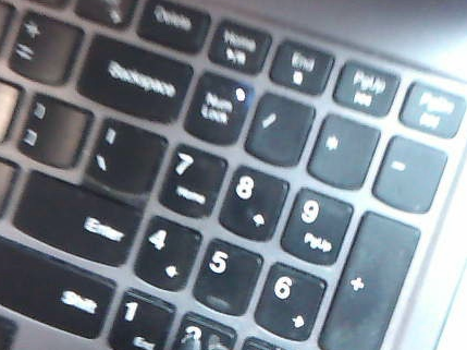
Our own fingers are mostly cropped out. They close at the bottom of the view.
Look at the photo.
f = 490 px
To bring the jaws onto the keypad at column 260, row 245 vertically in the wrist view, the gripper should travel 1 mm up.
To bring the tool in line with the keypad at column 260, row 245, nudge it right.
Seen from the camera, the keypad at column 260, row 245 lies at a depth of 116 mm.
